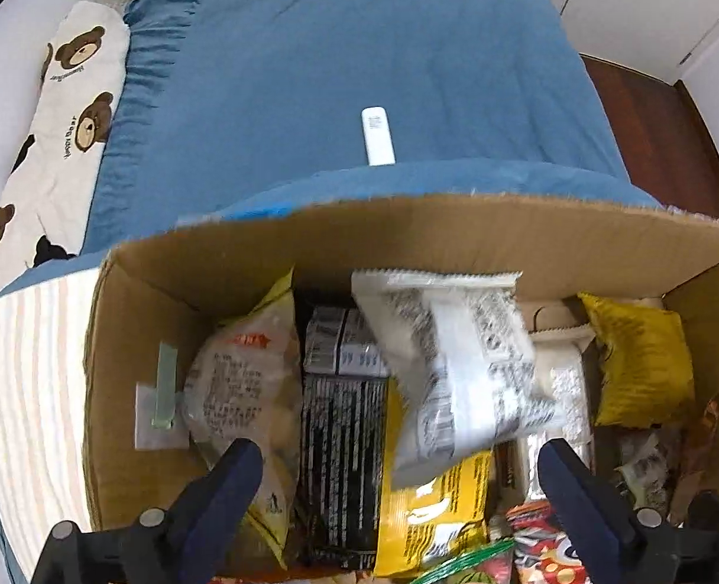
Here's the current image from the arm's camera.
What's the camera depth reading for the spot at 328,31? No need to be exact.
~67 cm.
Find the distance between the spot at 394,320 and the spot at 222,260. No need to be exact.
~8 cm.
What's the z-distance of the spot at 277,281 from the camera? No need to be exact.
~16 cm.
